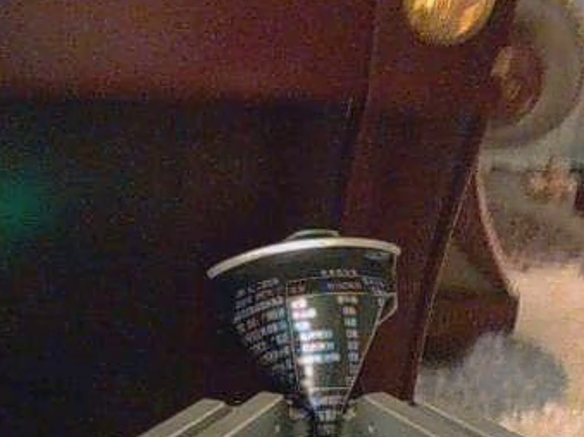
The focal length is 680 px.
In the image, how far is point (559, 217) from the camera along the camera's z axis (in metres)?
2.25

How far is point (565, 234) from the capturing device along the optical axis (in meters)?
2.11

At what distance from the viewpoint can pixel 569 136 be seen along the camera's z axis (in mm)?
2754

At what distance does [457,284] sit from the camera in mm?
1264

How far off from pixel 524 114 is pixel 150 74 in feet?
3.18

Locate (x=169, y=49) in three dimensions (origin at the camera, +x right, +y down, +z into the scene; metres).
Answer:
(-0.057, -0.080, 0.316)

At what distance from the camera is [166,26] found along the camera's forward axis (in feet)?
1.03

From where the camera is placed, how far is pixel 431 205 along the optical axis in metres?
0.39

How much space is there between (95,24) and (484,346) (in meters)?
1.28

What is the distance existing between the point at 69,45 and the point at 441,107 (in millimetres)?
180

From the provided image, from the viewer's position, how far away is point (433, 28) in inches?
12.41

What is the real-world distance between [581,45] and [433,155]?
36.73 inches

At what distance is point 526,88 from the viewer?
3.766 ft

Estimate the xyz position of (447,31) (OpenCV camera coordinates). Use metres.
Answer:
(0.072, -0.087, 0.315)

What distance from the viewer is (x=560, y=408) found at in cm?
124.1

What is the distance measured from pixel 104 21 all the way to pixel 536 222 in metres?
2.09

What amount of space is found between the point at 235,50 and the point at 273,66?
0.02 m

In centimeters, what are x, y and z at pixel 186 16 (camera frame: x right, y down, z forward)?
(-4.9, -9.3, 31.1)
